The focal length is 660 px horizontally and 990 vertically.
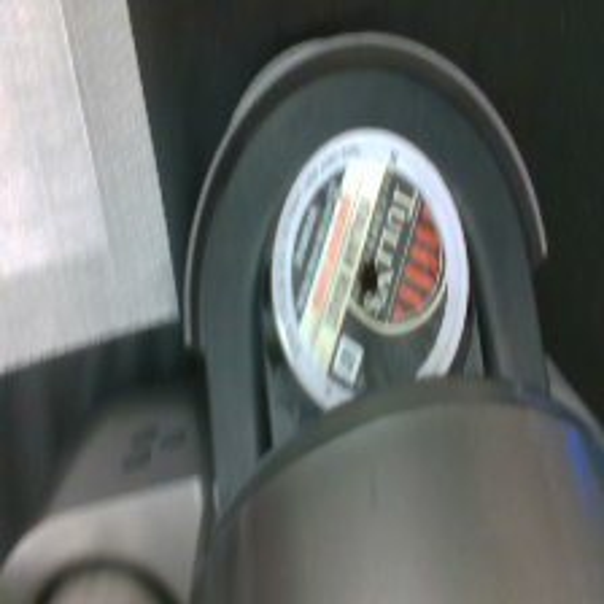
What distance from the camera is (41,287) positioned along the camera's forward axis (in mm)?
463

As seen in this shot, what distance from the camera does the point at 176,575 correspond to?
35.6 cm

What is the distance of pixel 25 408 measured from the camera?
0.478m

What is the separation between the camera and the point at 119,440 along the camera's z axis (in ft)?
1.328

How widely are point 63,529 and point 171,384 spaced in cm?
12.0

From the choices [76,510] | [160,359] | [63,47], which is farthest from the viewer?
[160,359]

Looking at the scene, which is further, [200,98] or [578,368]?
[578,368]

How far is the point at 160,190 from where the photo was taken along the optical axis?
0.452 metres

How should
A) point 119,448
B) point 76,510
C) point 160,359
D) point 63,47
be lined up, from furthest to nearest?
point 160,359 → point 63,47 → point 119,448 → point 76,510

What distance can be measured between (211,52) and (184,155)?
49 millimetres

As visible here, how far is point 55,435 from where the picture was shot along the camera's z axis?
1.581 feet

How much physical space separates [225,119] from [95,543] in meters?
0.198

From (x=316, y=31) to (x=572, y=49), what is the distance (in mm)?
170

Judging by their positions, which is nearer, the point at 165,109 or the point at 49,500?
the point at 49,500

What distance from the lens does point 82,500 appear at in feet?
1.171

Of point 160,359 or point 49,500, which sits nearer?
point 49,500

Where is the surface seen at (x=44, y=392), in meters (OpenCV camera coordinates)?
(-0.190, 0.043, 0.476)

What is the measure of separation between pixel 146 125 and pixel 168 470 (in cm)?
16.5

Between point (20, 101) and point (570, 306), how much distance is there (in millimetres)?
388

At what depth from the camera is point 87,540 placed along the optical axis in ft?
1.153

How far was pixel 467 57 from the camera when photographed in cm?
44.3

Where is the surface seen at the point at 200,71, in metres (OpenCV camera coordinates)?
(-0.073, -0.102, 0.438)

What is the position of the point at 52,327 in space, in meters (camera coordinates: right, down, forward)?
(-0.182, 0.012, 0.469)
